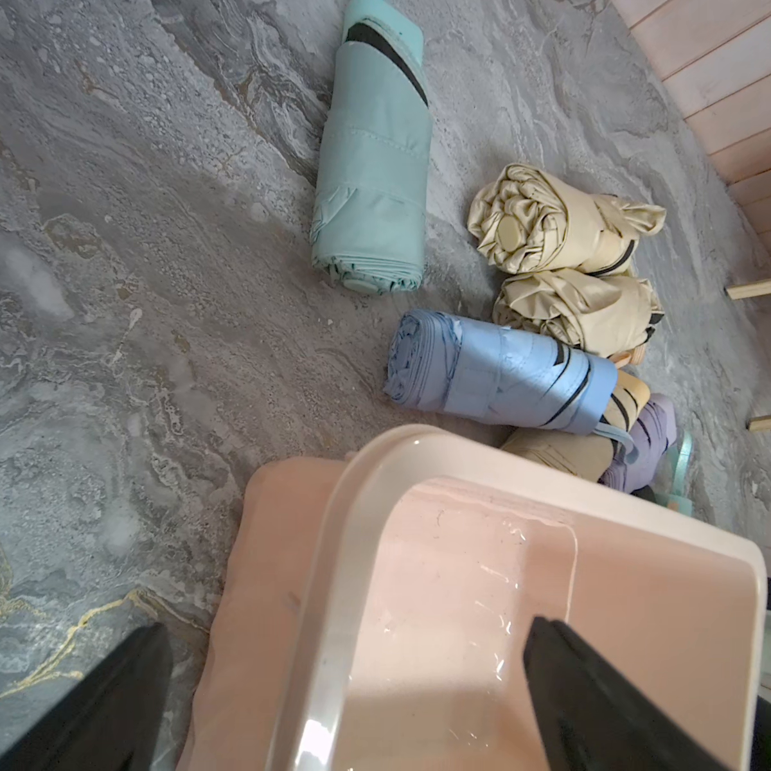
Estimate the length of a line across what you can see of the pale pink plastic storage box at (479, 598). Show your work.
Real size ≈ 29.9 cm
Endpoints: (221, 598), (764, 598)
Size in the image = 764 - 221 = 543 px
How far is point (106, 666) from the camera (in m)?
0.079
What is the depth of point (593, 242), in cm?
30.0
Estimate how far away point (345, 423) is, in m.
0.270
